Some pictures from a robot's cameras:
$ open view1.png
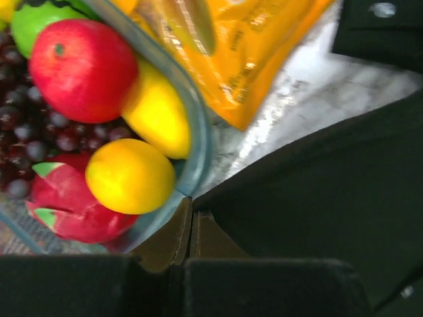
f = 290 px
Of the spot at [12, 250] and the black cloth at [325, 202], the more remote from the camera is the spot at [12, 250].
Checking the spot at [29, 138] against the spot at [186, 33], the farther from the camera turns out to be the spot at [29, 138].
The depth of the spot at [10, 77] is 27.0 cm.
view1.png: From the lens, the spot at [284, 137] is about 27.9 cm away.
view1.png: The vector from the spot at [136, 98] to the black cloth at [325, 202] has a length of 18.4 cm.
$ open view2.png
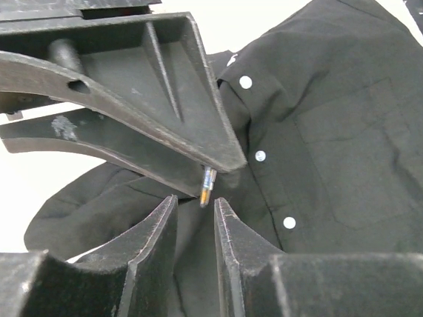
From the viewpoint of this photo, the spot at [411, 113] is 30.5 cm away.
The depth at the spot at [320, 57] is 29.8 cm.
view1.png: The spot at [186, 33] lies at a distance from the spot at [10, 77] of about 17.7 cm.
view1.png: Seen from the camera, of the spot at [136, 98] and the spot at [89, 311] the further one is the spot at [136, 98].
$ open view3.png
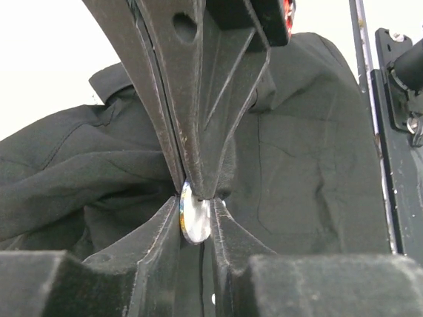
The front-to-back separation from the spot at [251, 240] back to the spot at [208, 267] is 17.9 cm.
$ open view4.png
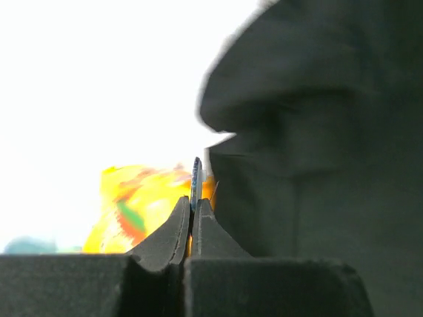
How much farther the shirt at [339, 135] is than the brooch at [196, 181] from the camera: 5.1 cm.
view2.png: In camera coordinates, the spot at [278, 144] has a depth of 32.8 cm.
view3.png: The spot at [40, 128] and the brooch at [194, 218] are 14.2 cm apart.
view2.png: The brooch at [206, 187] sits 17.1 cm from the camera.
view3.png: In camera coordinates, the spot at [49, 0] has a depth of 33.9 cm.
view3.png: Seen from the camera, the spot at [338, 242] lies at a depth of 31.8 cm.
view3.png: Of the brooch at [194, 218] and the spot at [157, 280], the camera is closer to the spot at [157, 280].
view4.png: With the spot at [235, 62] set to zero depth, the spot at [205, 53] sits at 10.9 cm.
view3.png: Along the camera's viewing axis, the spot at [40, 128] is 20.6 cm out.
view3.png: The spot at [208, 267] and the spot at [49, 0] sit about 35.0 cm from each other.
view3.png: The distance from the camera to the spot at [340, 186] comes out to 34.5 cm.
